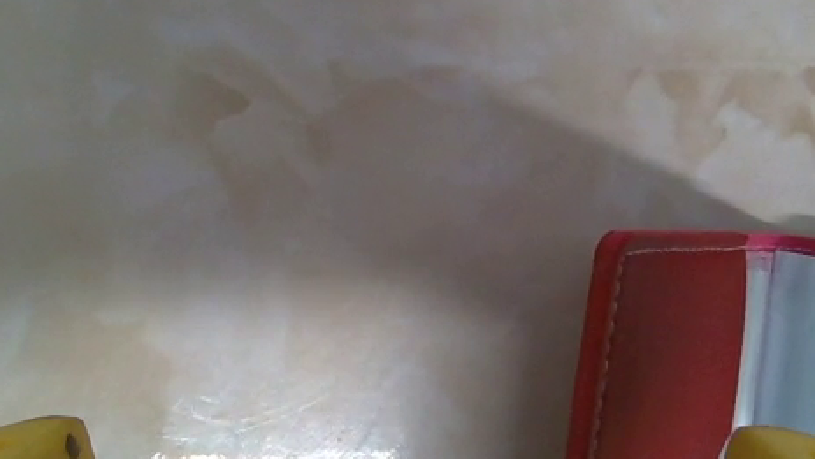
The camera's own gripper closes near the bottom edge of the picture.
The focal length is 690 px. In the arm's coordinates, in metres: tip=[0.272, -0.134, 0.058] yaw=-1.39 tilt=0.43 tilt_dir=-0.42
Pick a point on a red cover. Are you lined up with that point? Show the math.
Red cover: pixel (666, 308)
Where the gripper would land: (349, 351)
Error right in the picture ≈ 0.068 m
Error up in the picture ≈ 0.007 m
Picture right, in the arm's axes = (cos(yaw), sin(yaw)) = (cos(-1.39), sin(-1.39)) = (0.180, -0.984)
Picture up, in the arm's axes = (-sin(yaw), cos(yaw)) = (0.984, 0.180)
Move = error right × picture right + error up × picture up = 0.068 × (0.180, -0.984) + 0.007 × (0.984, 0.180) = (0.019, -0.066) m
Goal = tip + move = (0.272, -0.134) + (0.019, -0.066) = (0.291, -0.200) m
Length of the move = √(0.019² + (-0.066)²) = 0.069 m
Lined up (within 0.02 m)? 0.069 ≥ 0.02, so no
